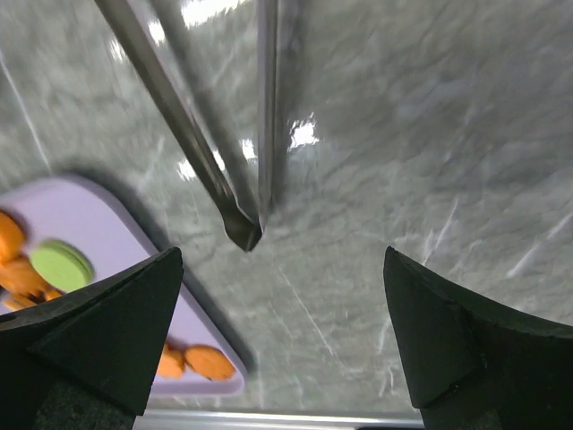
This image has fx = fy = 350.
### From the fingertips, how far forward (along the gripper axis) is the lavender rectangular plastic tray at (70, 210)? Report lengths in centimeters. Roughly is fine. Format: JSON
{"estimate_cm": 6}

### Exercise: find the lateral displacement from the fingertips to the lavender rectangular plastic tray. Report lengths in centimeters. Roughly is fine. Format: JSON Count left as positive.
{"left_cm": 14}

